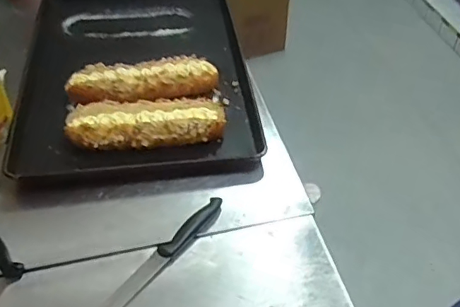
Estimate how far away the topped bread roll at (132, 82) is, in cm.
101.7
